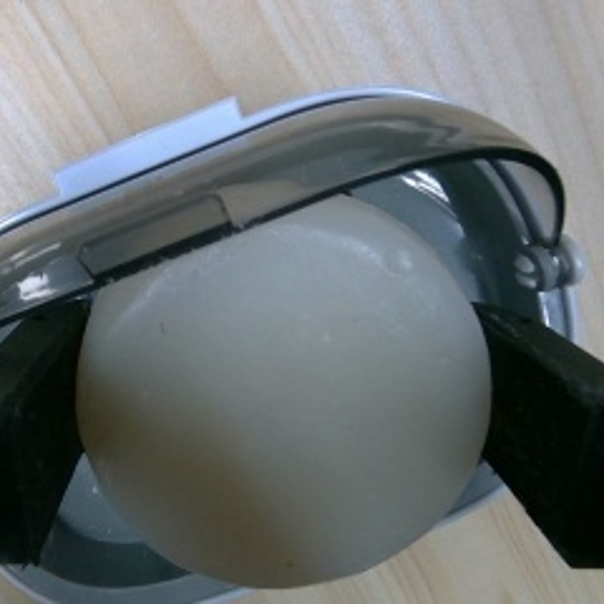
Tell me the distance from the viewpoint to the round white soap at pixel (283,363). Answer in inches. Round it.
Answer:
Close to 3 in.
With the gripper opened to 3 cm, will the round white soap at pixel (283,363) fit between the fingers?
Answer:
nope
